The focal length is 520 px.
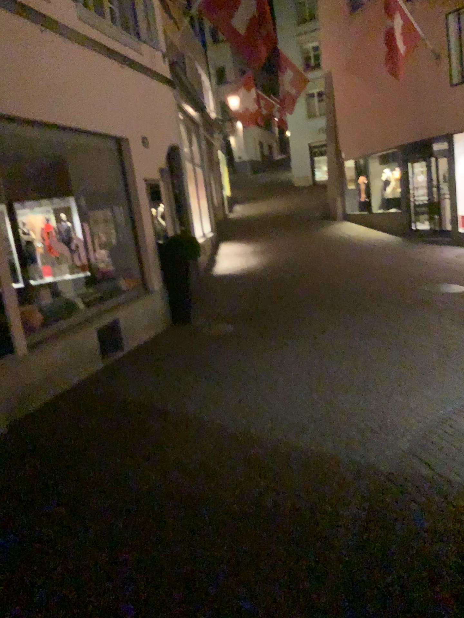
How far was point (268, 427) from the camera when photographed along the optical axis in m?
4.11

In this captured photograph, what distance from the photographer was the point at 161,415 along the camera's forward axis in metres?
4.40

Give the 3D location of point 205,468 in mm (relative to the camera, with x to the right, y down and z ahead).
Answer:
(-170, 1109, 3469)

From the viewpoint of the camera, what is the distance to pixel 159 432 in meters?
4.09

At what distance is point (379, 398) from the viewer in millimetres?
4672

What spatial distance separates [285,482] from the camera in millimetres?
3217

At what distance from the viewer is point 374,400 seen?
4617mm

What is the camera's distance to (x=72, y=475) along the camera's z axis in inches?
136

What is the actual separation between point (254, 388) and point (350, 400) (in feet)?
2.96

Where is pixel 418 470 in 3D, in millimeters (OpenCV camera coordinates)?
(1189, 1072, 3303)

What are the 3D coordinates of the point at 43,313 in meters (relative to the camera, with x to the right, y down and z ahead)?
(-1.78, 0.11, 4.95)

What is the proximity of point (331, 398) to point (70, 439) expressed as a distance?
225cm

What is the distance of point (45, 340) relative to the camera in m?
4.89

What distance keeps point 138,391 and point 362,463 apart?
2313mm

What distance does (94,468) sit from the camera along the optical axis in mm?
3539
